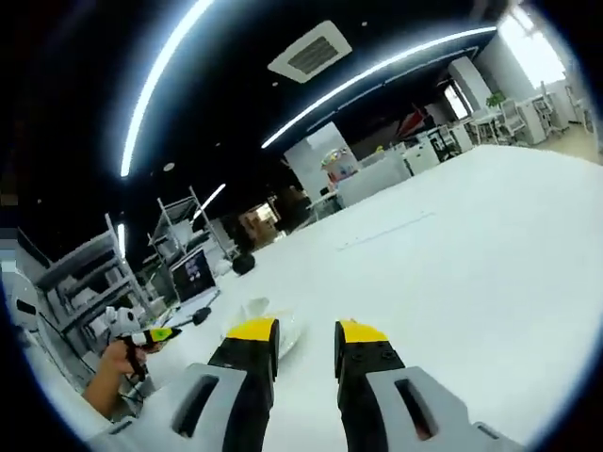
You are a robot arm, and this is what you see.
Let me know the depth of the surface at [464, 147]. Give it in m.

3.470 meters

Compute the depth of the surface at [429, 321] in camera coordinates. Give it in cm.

16.6 centimeters

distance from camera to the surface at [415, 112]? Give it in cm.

406.9 centimeters

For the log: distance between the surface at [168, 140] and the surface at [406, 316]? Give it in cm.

307.3 centimeters

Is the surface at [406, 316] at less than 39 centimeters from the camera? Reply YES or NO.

YES

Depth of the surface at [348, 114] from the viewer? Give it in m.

4.653 meters

